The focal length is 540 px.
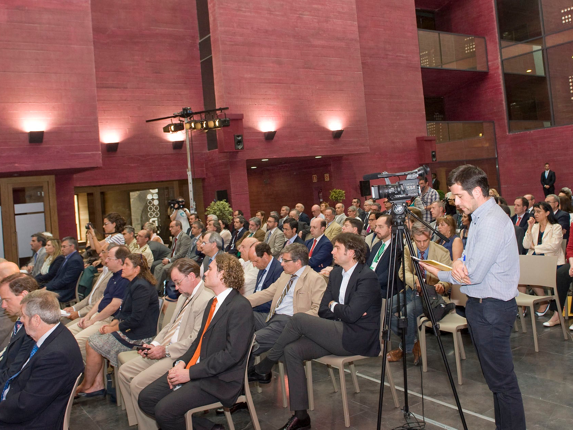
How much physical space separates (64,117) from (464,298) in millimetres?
7857

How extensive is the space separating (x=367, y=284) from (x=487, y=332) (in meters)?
0.95

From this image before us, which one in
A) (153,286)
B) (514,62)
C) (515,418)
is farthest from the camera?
(514,62)

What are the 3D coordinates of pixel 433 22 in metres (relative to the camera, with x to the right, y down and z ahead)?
(4.69, -6.14, 17.05)

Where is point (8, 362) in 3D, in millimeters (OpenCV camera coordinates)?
(-1695, 901, 3346)

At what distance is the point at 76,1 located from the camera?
384 inches

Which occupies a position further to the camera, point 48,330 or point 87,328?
point 87,328

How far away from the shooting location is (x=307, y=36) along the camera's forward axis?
488 inches

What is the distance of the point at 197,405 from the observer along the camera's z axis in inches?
119

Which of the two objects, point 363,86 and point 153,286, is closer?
point 153,286

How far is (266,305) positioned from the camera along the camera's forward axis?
4808mm

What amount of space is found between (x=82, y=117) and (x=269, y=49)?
438 centimetres

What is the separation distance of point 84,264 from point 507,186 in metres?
12.2

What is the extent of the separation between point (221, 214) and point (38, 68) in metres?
4.36

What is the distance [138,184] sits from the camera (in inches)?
514

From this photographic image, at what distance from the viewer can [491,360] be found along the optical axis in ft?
8.54

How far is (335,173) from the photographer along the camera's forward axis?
13.5 m

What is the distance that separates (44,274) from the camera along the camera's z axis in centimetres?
670

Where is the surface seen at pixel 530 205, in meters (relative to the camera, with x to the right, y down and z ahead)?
(3.61, -0.13, 7.89)

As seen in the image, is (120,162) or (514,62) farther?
(514,62)

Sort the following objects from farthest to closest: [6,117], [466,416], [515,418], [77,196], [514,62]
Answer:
1. [514,62]
2. [77,196]
3. [6,117]
4. [466,416]
5. [515,418]

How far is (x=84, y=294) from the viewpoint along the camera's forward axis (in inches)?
242

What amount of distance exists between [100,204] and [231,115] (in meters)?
3.90
